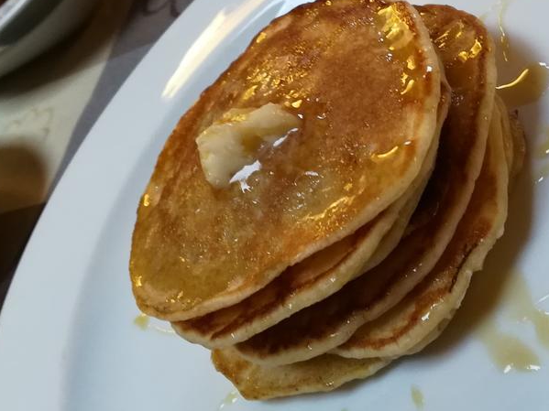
The extra depth of the point at (134, 102) over the point at (424, 105) is 10.6 cm.
In camera coordinates, the pancake at (431, 213) has a depth of 26.7 cm.
The point at (444, 200) has a depth from the camera of 26.5 cm.
